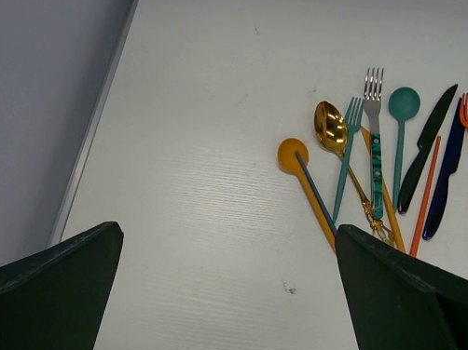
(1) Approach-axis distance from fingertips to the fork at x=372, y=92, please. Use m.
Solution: 0.345
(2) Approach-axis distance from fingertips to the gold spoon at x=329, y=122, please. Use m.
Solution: 0.280
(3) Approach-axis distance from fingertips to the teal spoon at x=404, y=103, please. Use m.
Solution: 0.317
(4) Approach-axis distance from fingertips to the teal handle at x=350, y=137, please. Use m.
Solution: 0.277
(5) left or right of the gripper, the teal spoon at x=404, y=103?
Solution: right
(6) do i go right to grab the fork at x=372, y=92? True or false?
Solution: True
